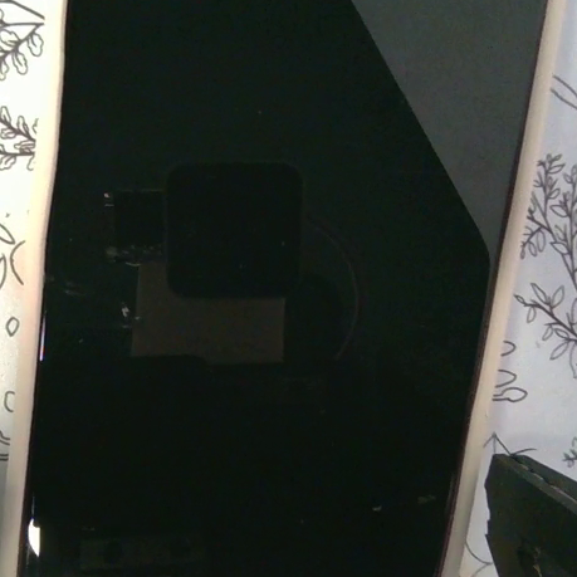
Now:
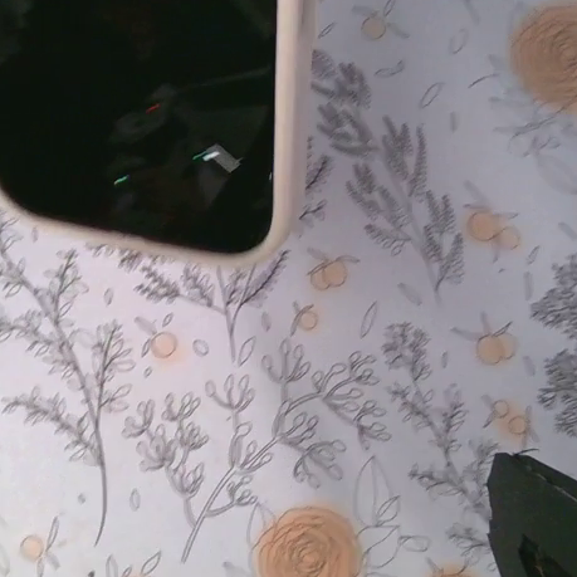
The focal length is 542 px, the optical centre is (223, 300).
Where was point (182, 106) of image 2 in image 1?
moved
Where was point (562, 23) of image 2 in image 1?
out of view
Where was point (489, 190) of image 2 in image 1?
out of view
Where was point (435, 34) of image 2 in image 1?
out of view
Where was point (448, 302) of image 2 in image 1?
out of view
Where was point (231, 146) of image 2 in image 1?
moved
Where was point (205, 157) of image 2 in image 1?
moved
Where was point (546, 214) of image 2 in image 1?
out of view
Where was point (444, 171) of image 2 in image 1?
out of view
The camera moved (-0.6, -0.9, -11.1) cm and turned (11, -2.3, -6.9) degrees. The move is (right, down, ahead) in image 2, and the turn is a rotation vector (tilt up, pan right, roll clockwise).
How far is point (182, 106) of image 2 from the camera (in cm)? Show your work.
Same point in image 1: it moved, so can't triangulate
Depth ≈ 10.2 cm
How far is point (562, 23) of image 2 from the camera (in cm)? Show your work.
Same point in image 1: out of view, so can't triangulate
Depth ≈ 21.3 cm
